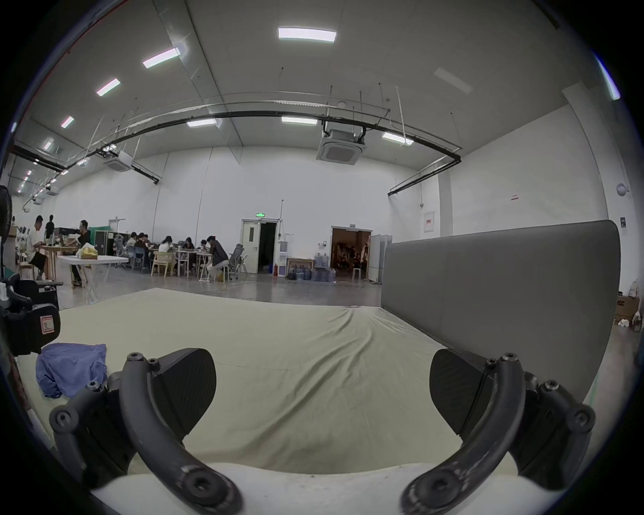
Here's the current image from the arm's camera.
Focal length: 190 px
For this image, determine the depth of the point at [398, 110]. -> around 4.16 m
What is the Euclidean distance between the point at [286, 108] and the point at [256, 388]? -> around 6.33 m
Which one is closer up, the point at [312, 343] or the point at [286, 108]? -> the point at [312, 343]
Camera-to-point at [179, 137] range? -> around 5.29 m
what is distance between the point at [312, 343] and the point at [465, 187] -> around 8.24 m
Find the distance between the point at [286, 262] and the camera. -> around 6.82 m
